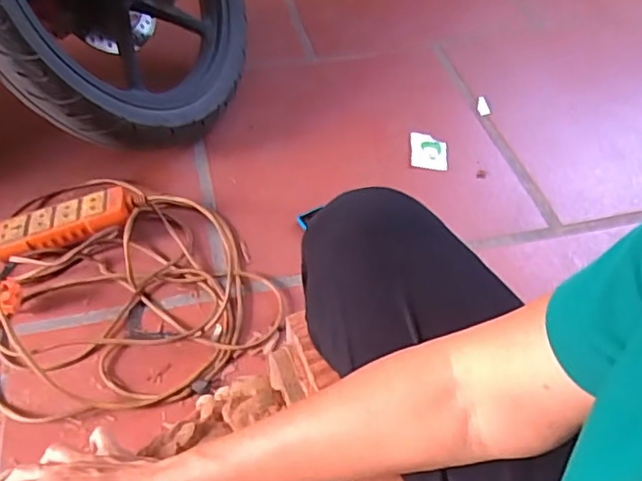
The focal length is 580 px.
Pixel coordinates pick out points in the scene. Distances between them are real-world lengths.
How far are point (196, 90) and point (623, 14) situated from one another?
41.49 inches

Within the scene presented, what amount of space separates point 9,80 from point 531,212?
0.769m

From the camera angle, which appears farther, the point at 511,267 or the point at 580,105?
the point at 580,105

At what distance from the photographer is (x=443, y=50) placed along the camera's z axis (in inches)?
48.07

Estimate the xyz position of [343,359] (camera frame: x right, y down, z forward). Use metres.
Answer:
(0.016, 0.085, 0.422)

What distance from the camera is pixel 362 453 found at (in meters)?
0.372

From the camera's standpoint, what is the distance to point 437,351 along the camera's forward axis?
14.52 inches

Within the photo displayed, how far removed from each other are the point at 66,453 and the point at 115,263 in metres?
0.403

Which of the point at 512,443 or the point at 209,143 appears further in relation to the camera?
the point at 209,143

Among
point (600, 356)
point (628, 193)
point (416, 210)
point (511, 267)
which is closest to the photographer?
point (600, 356)

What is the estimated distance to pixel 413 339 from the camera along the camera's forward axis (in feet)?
1.327

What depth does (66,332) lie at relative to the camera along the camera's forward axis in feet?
2.491

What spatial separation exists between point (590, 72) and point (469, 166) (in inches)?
15.59

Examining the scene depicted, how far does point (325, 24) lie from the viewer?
4.040 ft

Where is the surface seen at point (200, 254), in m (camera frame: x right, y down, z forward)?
(-0.178, 0.019, 0.857)

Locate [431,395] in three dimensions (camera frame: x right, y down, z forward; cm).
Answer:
(6.7, 9.4, 35.9)

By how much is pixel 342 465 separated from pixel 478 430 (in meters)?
0.091

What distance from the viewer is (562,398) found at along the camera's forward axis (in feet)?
1.006

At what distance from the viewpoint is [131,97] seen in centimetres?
84.4

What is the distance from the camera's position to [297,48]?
3.881 feet

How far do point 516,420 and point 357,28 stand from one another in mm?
1057

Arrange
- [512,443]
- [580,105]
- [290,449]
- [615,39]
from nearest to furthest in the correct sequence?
[512,443] < [290,449] < [580,105] < [615,39]

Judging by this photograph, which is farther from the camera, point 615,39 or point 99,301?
point 615,39
